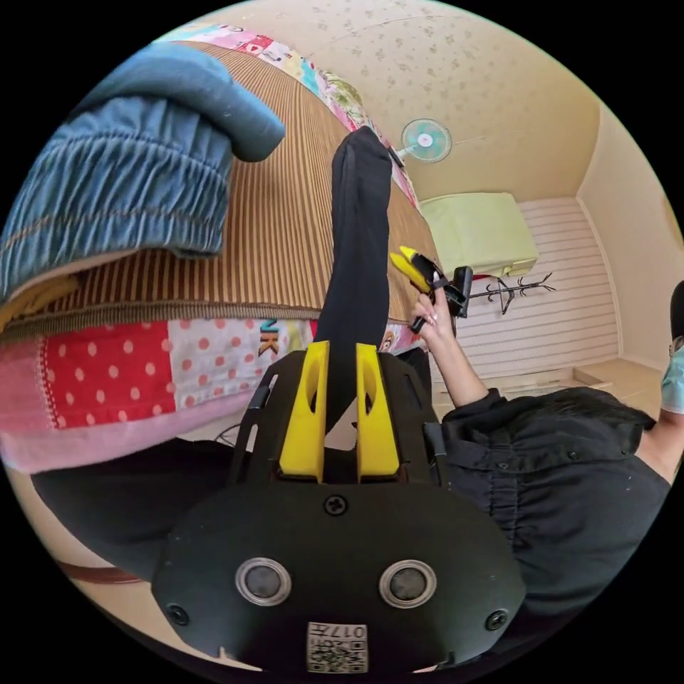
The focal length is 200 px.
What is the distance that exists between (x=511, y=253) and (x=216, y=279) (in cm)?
261.0

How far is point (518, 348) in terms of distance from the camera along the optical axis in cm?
200.2

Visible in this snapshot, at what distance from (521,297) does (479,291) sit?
586 millimetres

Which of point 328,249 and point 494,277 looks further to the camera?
point 494,277

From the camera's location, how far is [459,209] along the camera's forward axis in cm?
171.5

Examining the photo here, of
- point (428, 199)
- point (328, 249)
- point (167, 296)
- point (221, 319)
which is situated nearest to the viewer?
point (167, 296)

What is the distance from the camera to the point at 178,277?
0.134m

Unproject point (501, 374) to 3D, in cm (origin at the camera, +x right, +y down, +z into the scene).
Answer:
(204.3, 30.9, 215.7)

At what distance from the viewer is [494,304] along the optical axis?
2073 millimetres

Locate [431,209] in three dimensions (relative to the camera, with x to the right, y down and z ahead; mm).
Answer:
(990, -1626, 1860)

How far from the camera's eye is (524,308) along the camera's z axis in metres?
1.878

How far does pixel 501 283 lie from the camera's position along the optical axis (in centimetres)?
189.7

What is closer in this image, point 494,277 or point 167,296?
point 167,296

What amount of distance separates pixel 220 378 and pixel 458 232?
2517mm

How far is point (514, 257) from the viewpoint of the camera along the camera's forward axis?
1.599 meters

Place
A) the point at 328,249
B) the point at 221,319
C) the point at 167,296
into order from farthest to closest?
1. the point at 328,249
2. the point at 221,319
3. the point at 167,296

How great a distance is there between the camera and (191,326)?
0.491ft

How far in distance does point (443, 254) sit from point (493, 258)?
1.886 feet

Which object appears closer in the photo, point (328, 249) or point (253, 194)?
point (253, 194)

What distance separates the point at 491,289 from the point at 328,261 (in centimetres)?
252.7

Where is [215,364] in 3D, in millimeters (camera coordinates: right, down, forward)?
(-126, 13, 172)

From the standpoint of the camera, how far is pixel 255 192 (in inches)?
7.82

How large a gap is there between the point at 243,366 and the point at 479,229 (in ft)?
8.413
